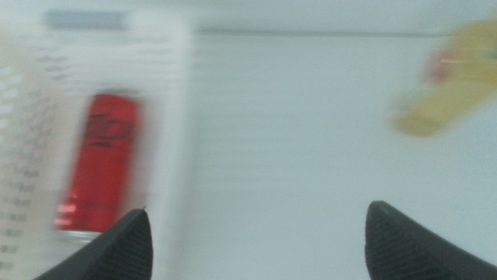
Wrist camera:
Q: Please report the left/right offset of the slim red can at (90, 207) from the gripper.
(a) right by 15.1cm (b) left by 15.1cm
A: (b)
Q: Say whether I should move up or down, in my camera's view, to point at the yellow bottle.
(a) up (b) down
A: (a)
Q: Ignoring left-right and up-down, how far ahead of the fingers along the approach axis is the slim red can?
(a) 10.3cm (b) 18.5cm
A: (b)
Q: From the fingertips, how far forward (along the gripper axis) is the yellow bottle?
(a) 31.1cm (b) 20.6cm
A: (b)
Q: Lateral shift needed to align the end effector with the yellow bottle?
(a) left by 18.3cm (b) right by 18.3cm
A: (b)
